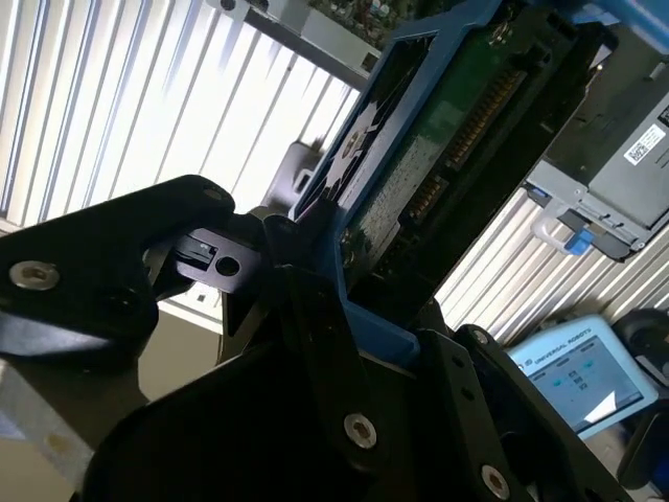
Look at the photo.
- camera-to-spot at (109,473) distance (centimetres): 5
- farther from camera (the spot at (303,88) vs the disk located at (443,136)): spot at (303,88)
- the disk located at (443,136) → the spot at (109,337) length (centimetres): 9
